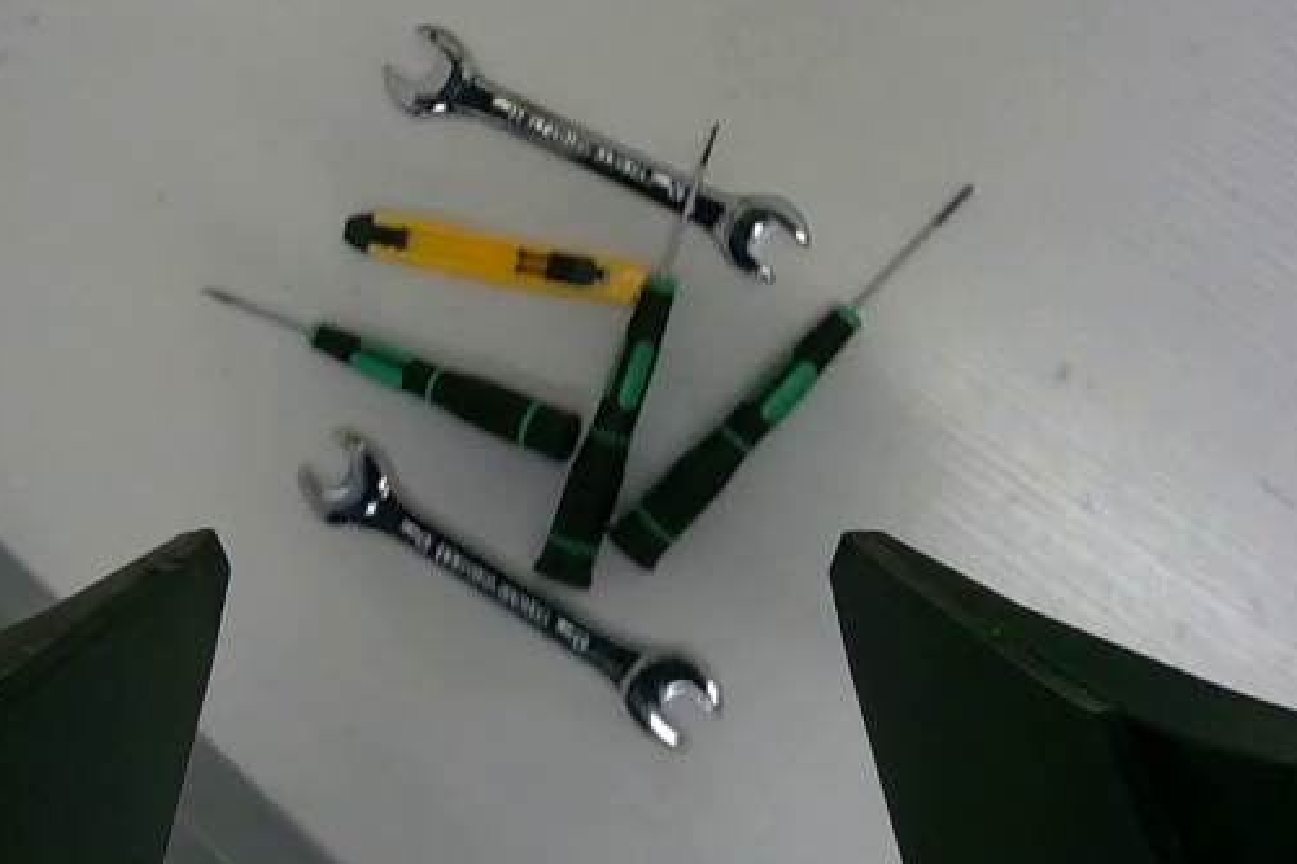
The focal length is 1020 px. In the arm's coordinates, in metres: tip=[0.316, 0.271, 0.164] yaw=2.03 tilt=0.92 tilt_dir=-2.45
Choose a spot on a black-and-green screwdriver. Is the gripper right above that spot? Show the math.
Black-and-green screwdriver: at (696, 478)
Spot straight below the gripper: (691, 498)
Error right in the picture ≈ 0.002 m
Error up in the picture ≈ 0.006 m
Picture right, in the arm's axes = (cos(yaw), sin(yaw)) = (cos(2.03), sin(2.03)) = (-0.443, 0.896)
Picture up, in the arm's axes = (-sin(yaw), cos(yaw)) = (-0.896, -0.443)
Move = error right · picture right + error up · picture up = 0.002 · (-0.443, 0.896) + 0.006 · (-0.896, -0.443) = (-0.006, -0.001) m
Target = tip + move = (0.316, 0.271) + (-0.006, -0.001) = (0.310, 0.270) m
Distance to move = √((-0.006)² + (-0.001)²) = 0.006 m
Lined up (within 0.02 m)? 0.006 < 0.02, so yes
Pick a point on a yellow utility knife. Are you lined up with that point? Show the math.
Yellow utility knife: at (390, 234)
Spot straight below the gripper: (691, 498)
Error right in the picture ≈ -0.098 m
Error up in the picture ≈ 0.085 m
Picture right, in the arm's axes = (cos(yaw), sin(yaw)) = (cos(2.03), sin(2.03)) = (-0.443, 0.896)
Picture up, in the arm's axes = (-sin(yaw), cos(yaw)) = (-0.896, -0.443)
Move = error right · picture right + error up · picture up = -0.098 · (-0.443, 0.896) + 0.085 · (-0.896, -0.443) = (-0.033, -0.125) m
Target = tip + move = (0.316, 0.271) + (-0.033, -0.125) = (0.283, 0.146) m
Distance to move = √((-0.033)² + (-0.125)²) = 0.129 m
Lined up (within 0.02 m)? 0.129 ≥ 0.02, so no
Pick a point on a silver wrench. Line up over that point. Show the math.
Silver wrench: at (649, 675)
Spot straight below the gripper: (691, 498)
Error right in the picture ≈ -0.015 m
Error up in the picture ≈ -0.055 m
Picture right, in the arm's axes = (cos(yaw), sin(yaw)) = (cos(2.03), sin(2.03)) = (-0.443, 0.896)
Picture up, in the arm's axes = (-sin(yaw), cos(yaw)) = (-0.896, -0.443)
Move = error right · picture right + error up · picture up = -0.015 · (-0.443, 0.896) + (-0.055) · (-0.896, -0.443) = (0.056, 0.011) m
Target = tip + move = (0.316, 0.271) + (0.056, 0.011) = (0.372, 0.282) m
Distance to move = √(0.056² + 0.011²) = 0.057 m
Already lined up (within 0.02 m)? 0.057 ≥ 0.02, so no
